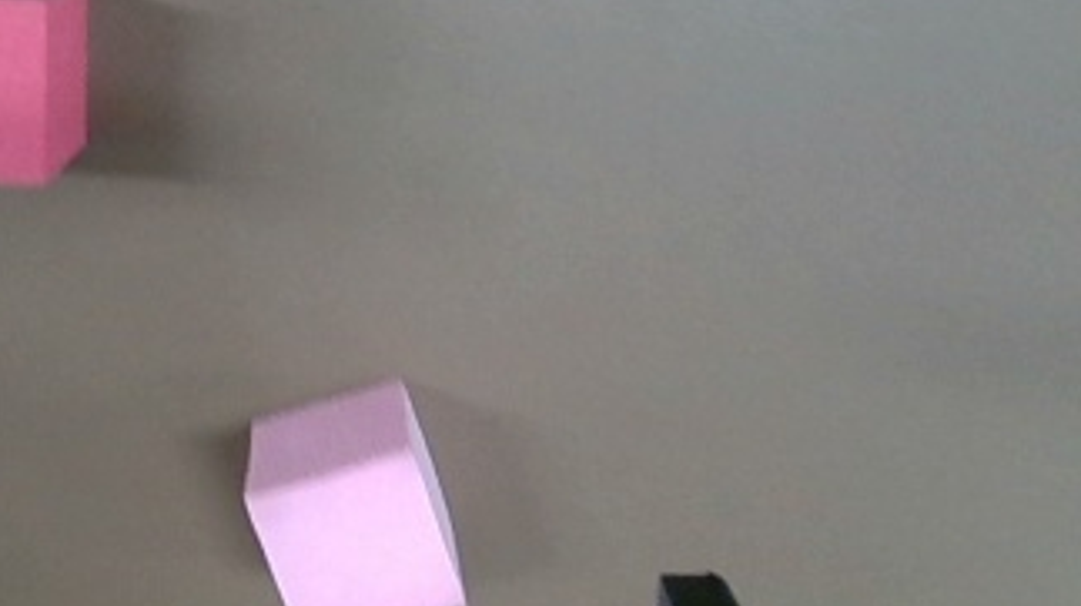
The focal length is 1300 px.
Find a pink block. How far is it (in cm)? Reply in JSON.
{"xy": [346, 503], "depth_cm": 43.2}
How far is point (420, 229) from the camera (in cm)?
47.4
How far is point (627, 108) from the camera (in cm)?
46.4
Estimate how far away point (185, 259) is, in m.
0.48
